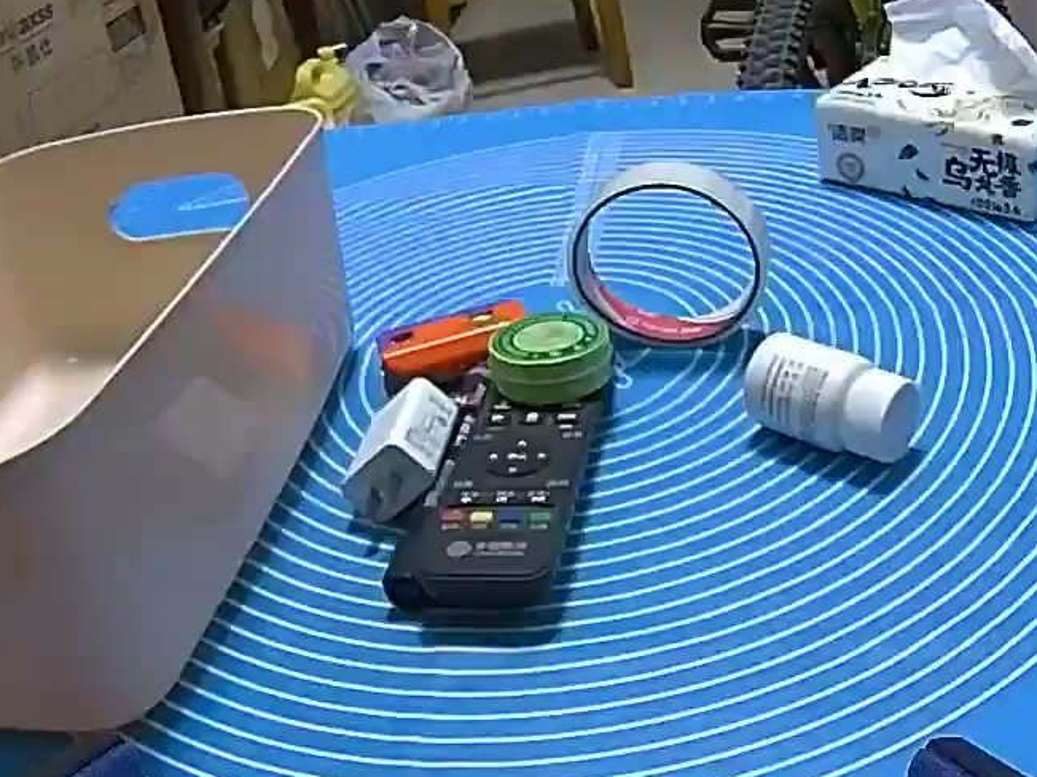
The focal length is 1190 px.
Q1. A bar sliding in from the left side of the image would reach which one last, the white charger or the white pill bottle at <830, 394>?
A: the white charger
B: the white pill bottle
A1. B

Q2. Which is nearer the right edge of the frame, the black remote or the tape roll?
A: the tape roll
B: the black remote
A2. A

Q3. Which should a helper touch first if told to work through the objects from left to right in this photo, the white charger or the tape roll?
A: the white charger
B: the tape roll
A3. A

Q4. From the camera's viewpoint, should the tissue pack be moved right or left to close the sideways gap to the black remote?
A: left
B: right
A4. A

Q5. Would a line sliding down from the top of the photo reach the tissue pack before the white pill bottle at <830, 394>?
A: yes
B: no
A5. A

